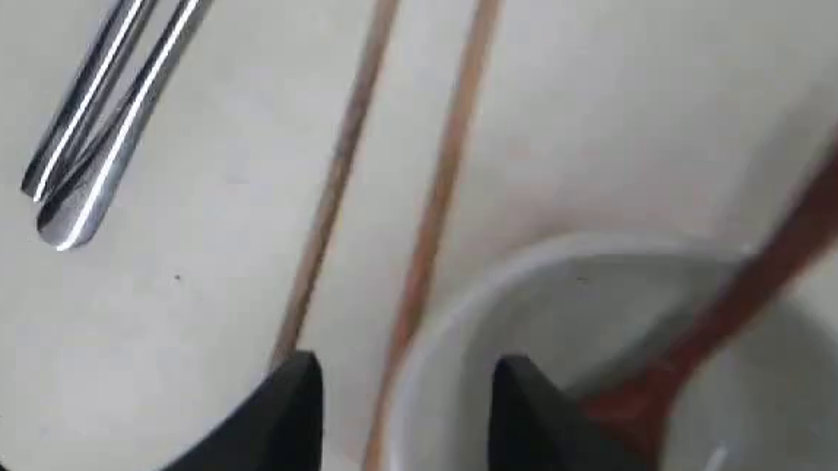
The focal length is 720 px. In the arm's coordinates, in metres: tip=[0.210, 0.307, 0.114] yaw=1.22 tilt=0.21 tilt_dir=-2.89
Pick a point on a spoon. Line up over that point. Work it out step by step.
Spoon: at (634, 407)
Spot straight below the gripper: (429, 262)
Error right in the picture ~ 0.058 m
Error up in the picture ~ -0.028 m
Picture right, in the arm's axes = (cos(yaw), sin(yaw)) = (cos(1.22), sin(1.22)) = (0.344, 0.939)
Picture up, in the arm's axes = (-sin(yaw), cos(yaw)) = (-0.939, 0.344)
Move = error right * picture right + error up * picture up = 0.058 * (0.344, 0.939) + (-0.028) * (-0.939, 0.344) = (0.046, 0.045) m
Target = tip + move = (0.210, 0.307) + (0.046, 0.045) = (0.256, 0.352) m
Distance to move = sqrt(0.046**2 + 0.045**2) = 0.064 m
Lined up to begin with (within 0.02 m)? 0.064 >= 0.02, so no
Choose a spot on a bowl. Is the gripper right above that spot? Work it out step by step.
Bowl: at (761, 442)
Spot straight below the gripper: (429, 262)
Error right in the picture ~ 0.101 m
Error up in the picture ~ -0.046 m
Picture right, in the arm's axes = (cos(yaw), sin(yaw)) = (cos(1.22), sin(1.22)) = (0.344, 0.939)
Picture up, in the arm's axes = (-sin(yaw), cos(yaw)) = (-0.939, 0.344)
Move = error right * picture right + error up * picture up = 0.101 * (0.344, 0.939) + (-0.046) * (-0.939, 0.344) = (0.078, 0.079) m
Target = tip + move = (0.210, 0.307) + (0.078, 0.079) = (0.288, 0.386) m
Distance to move = sqrt(0.078**2 + 0.079**2) = 0.111 m
Lined up (within 0.02 m)? 0.111 >= 0.02, so no
